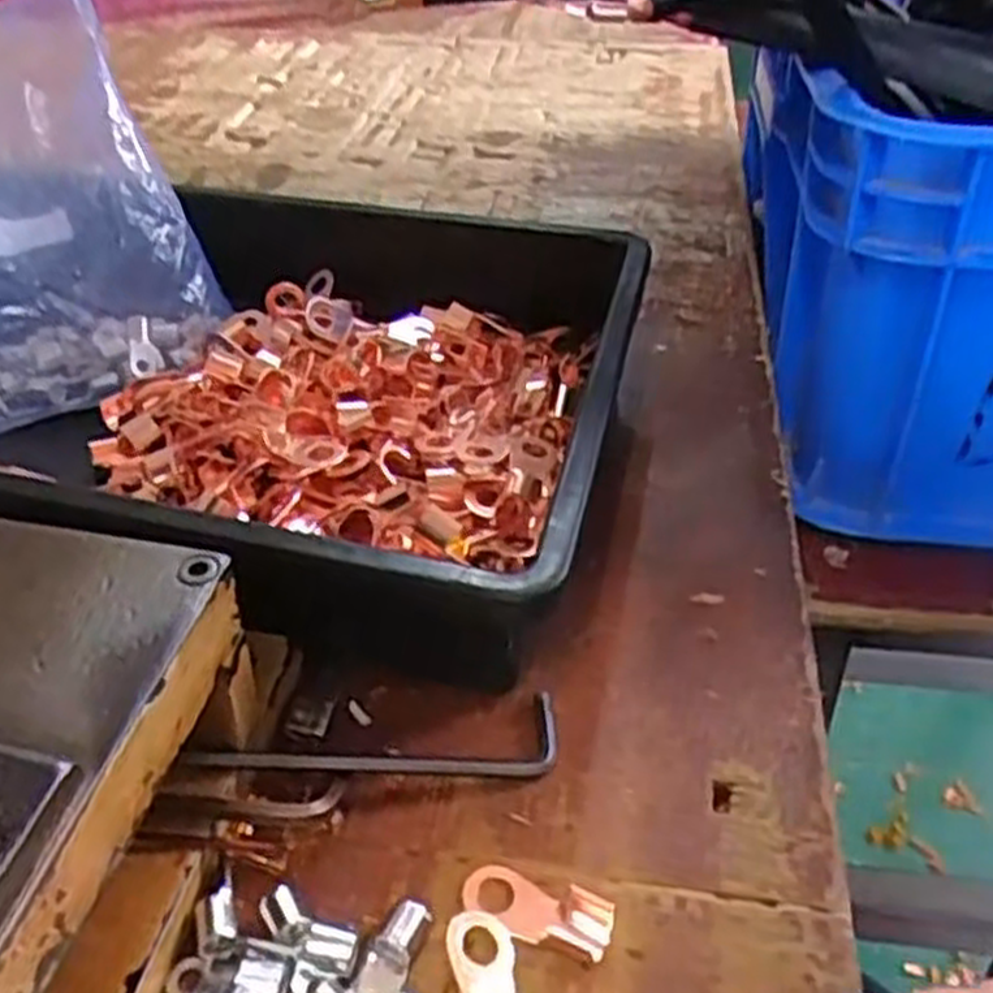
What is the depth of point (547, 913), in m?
0.277
